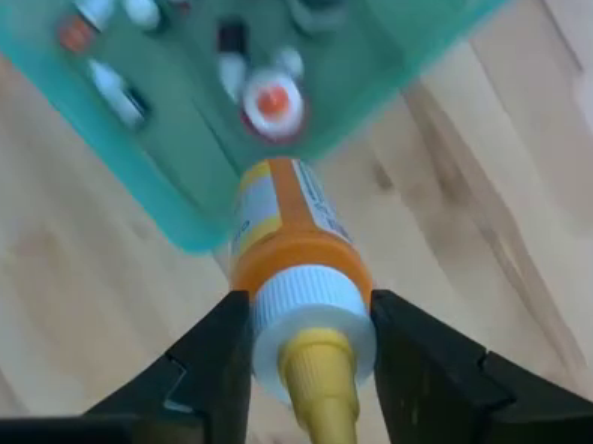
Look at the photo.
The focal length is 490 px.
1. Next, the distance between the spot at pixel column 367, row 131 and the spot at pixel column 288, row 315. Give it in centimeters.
The real-world distance between the spot at pixel column 367, row 131 and the spot at pixel column 288, row 315 is approximately 25.6 cm.
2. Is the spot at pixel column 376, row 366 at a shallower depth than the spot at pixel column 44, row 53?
Yes
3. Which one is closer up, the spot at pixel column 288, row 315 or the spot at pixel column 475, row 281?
Between the spot at pixel column 288, row 315 and the spot at pixel column 475, row 281, the one closer to the camera is the spot at pixel column 288, row 315.
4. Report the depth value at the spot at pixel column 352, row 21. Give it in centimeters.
From the lens, the spot at pixel column 352, row 21 is about 32.3 cm away.
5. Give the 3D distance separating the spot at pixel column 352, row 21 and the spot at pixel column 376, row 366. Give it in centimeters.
Straight-line distance, the spot at pixel column 352, row 21 to the spot at pixel column 376, row 366: 27.2 cm.
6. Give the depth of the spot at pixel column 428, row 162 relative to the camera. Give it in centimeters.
The depth of the spot at pixel column 428, row 162 is 33.6 cm.
